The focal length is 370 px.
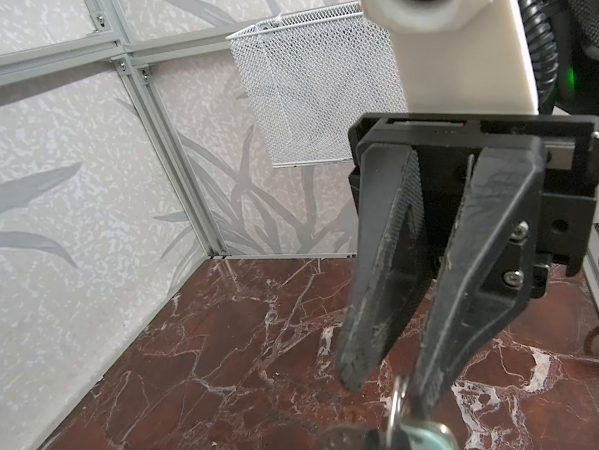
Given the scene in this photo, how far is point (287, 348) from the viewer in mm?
559

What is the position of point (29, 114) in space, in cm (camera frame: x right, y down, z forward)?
(-35.5, -14.0, 62.0)

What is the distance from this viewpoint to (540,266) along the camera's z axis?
130 mm

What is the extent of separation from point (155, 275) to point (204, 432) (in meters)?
0.36

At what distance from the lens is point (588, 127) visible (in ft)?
0.37

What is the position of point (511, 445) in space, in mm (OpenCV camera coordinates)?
(216, 213, 340)

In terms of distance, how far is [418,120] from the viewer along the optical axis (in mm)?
149

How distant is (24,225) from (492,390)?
25.40 inches

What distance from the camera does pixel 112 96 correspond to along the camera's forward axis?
2.383 ft

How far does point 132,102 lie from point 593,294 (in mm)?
810

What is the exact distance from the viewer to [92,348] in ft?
2.19

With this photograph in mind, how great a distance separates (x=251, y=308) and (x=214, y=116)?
1.091ft

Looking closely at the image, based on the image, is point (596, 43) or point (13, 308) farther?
point (13, 308)

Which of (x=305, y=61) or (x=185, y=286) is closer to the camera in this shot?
(x=305, y=61)

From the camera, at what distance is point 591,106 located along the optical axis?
0.576 ft

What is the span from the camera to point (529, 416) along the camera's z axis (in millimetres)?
355

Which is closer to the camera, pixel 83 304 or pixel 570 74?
pixel 570 74

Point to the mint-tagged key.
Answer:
(432, 447)
